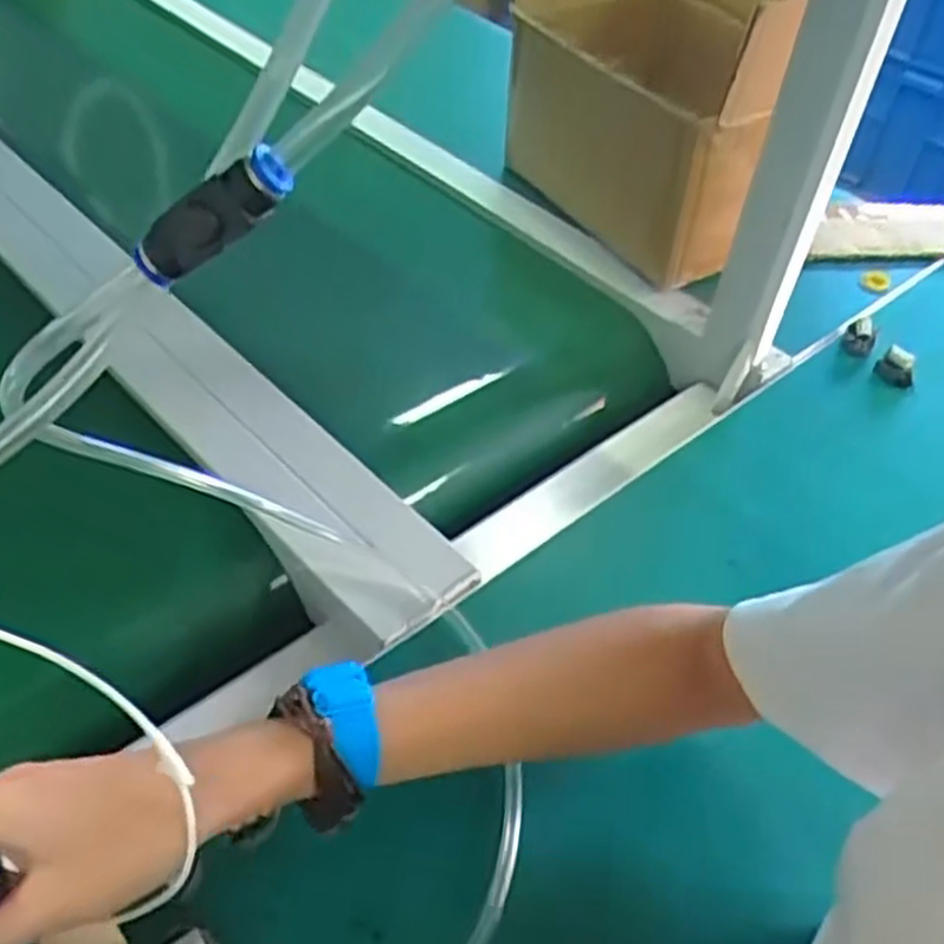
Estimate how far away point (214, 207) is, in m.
0.234
